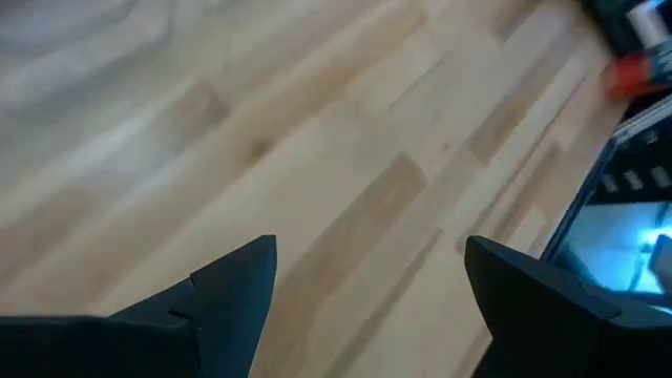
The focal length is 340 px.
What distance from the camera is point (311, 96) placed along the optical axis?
12.77 inches

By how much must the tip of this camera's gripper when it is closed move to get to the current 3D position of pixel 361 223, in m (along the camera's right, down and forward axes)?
(0.012, 0.011, 0.224)

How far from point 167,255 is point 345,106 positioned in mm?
208

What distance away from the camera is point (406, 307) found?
0.345 m

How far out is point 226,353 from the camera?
7.2 cm

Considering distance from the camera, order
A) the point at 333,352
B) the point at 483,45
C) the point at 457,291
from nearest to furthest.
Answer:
the point at 333,352 → the point at 457,291 → the point at 483,45

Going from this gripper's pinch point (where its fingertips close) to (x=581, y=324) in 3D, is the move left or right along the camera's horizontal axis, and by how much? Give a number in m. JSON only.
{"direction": "right", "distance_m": 0.033}

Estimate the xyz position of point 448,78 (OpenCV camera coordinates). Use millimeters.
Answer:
(129, -135, 400)

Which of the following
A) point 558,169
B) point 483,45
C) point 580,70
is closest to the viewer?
point 483,45

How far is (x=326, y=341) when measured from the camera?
1.005 feet

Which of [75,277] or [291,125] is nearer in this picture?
[75,277]

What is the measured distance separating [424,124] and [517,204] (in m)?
0.165

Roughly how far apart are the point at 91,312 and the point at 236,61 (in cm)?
22.5

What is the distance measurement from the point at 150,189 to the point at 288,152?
0.379 ft

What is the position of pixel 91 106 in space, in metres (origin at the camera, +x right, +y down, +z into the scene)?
(-0.184, -0.064, 0.250)

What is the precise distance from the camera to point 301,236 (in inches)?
12.08

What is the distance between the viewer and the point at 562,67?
494 mm

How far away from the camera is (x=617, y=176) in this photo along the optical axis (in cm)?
66.8

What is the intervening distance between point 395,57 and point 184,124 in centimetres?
23.0

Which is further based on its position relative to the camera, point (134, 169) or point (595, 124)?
point (595, 124)

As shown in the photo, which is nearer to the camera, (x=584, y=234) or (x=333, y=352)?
(x=333, y=352)

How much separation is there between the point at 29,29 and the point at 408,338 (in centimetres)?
40.4

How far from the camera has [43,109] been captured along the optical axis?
0.780 feet

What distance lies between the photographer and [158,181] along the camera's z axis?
0.863 feet

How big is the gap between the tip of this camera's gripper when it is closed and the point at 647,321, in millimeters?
67

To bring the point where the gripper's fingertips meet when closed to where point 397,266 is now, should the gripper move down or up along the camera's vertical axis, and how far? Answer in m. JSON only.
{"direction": "down", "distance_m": 0.056}

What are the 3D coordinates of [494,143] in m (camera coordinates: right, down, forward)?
(0.192, -0.061, 0.420)
